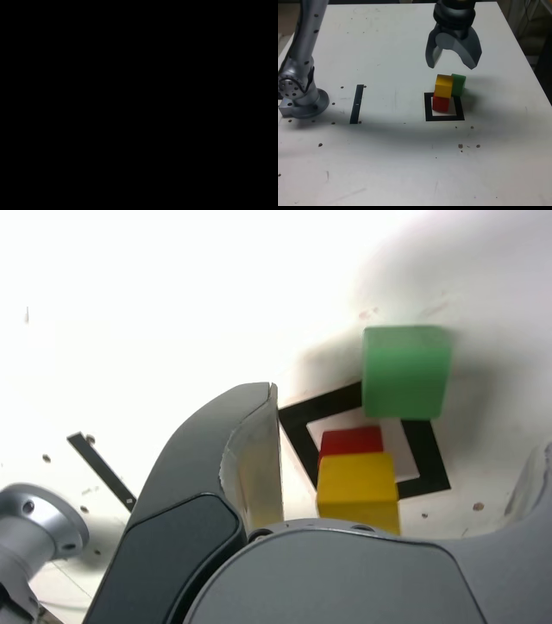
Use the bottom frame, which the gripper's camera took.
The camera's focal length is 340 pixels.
Euclidean distance the green cube at pixel (405, 372) to point (490, 372) - 7 cm
Euclidean distance point (293, 375) to point (530, 430) - 16 cm
Euclidean distance point (19, 302) to point (381, 578) - 29 cm
Euclidean distance point (452, 499) to point (229, 514) - 24 cm
